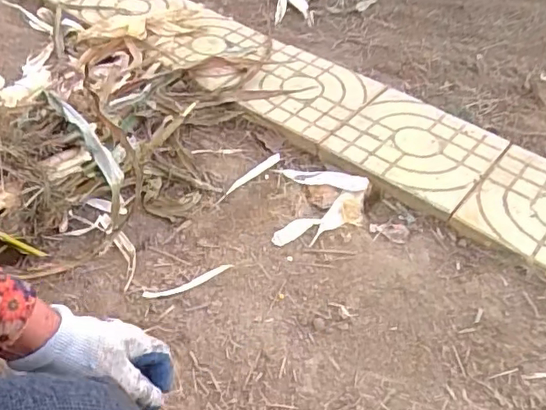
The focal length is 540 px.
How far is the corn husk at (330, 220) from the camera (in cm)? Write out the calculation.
Edges: (272, 242), (368, 179)
Actual size ≈ 22.1 cm
Size in pixels = √((368 - 272)² + (242 - 179)²) = 115 px
Distance = focal length × actual size / size in pixels = 540 × 22.1 / 115 = 103.8 cm
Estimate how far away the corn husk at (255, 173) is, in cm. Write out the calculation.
Edges: (225, 193), (280, 155)
Actual size ≈ 13.5 cm
Size in pixels = √((280 - 225)² + (193 - 155)²) = 67 px
Distance = focal length × actual size / size in pixels = 540 × 13.5 / 67 = 108.8 cm
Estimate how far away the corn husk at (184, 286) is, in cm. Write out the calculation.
Edges: (142, 297), (233, 266)
Actual size ≈ 15.7 cm
Size in pixels = √((233 - 142)² + (297 - 266)²) = 96 px
Distance = focal length × actual size / size in pixels = 540 × 15.7 / 96 = 88.3 cm
